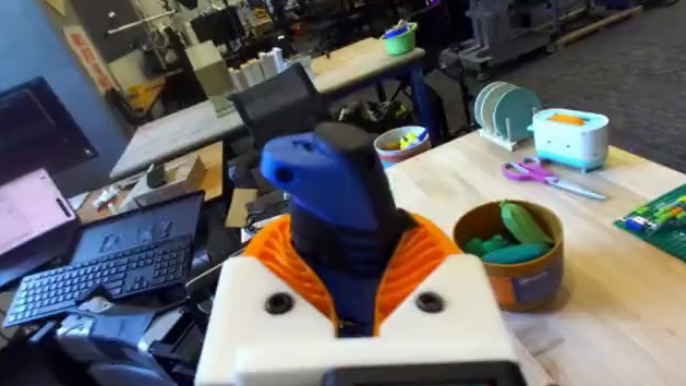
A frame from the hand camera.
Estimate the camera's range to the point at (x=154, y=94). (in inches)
119 inches

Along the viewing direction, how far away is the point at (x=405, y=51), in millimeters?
1810 millimeters

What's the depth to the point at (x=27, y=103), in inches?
57 inches

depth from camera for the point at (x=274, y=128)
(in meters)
1.52 meters

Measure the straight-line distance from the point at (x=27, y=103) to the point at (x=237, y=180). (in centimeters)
81 centimeters

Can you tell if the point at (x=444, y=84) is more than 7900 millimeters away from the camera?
no

